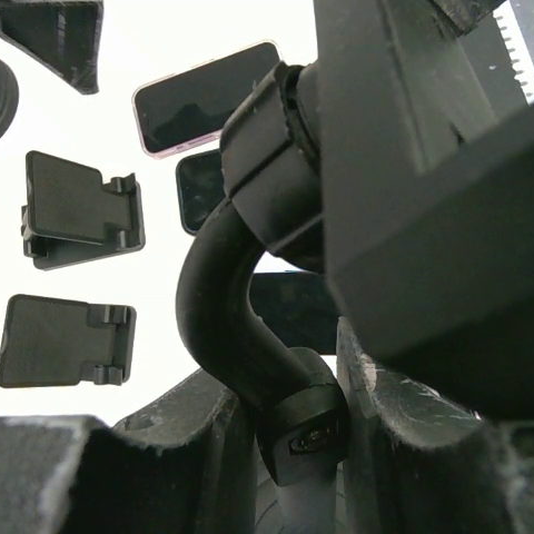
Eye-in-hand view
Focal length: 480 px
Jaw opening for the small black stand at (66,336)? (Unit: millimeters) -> 67 millimeters.
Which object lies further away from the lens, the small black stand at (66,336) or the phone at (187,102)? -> The phone.
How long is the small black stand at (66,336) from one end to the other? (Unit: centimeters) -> 10.5 centimeters.
